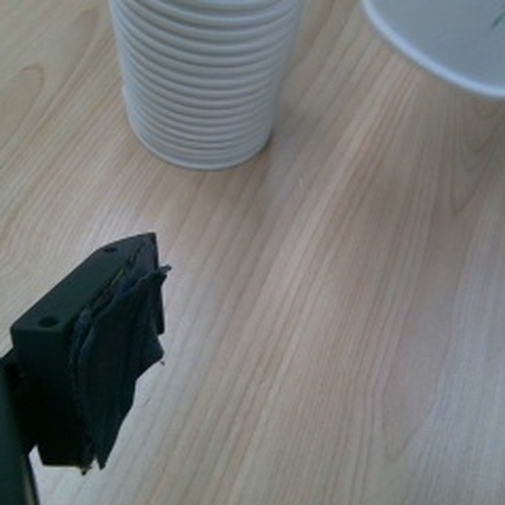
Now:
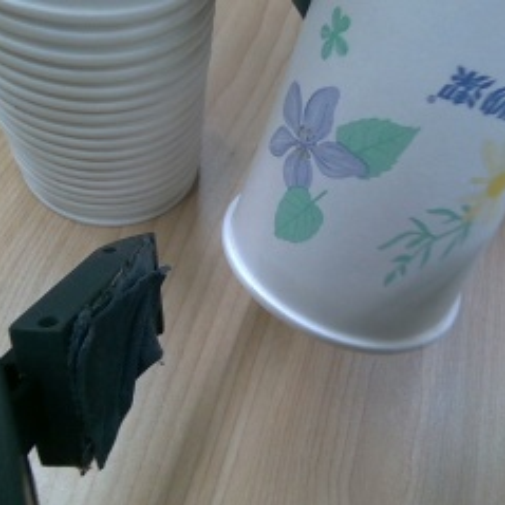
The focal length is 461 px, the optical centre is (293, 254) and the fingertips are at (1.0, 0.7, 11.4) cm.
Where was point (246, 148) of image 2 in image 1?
[312, 117]
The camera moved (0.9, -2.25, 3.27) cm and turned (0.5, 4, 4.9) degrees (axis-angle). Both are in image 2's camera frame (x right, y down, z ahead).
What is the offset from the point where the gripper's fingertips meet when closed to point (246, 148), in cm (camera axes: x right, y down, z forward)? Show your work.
Match in image 1: (312, 117)
Lens distortion: small, but the point shifts too little to triangulate reliably
Estimated depth ≈ 21.6 cm
Right of the camera = (x - centre x) · depth / focal length = (246 - 293) · 21.6 / 461 = -2.2 cm
Down from the camera = (y - centre y) · depth / focal length = (148 - 254) · 21.6 / 461 = -5.0 cm
From the fingertips = (right, down, depth) - fingertips = (-2.2, -5.0, 21.6) - (1.0, 0.7, 11.4) = (-3.2, -5.7, 10.2) cm
Would the fingertips close on that exact spot? no
